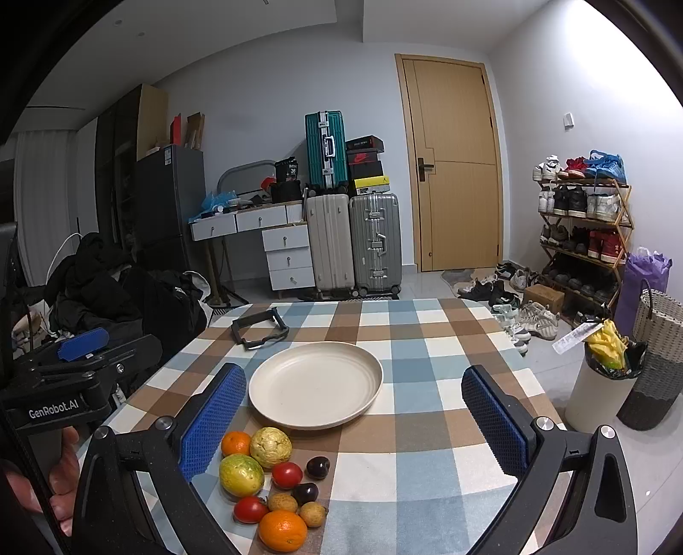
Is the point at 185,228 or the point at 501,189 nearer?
the point at 185,228

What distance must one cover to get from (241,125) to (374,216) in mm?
1596

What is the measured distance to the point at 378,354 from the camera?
0.455 metres

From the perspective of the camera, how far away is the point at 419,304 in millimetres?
641

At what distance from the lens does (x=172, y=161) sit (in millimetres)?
1529

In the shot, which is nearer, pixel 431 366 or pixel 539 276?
pixel 431 366

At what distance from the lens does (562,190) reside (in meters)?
1.087

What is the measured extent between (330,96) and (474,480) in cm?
260.1

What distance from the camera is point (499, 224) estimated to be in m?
2.294

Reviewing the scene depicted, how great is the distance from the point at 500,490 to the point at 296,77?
2.819m

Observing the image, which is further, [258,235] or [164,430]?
[258,235]

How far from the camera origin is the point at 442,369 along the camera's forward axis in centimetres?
39.1

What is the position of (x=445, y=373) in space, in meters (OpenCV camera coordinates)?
(0.143, 0.122, 0.383)

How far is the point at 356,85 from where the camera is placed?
1815mm

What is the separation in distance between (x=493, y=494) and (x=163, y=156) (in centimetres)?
254.9

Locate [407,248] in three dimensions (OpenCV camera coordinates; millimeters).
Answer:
(496, -438, 2384)

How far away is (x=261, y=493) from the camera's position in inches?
8.08

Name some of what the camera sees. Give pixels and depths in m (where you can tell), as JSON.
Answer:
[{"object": "cream plate", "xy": [316, 380], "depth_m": 0.390}, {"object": "white bin", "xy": [602, 384]}]
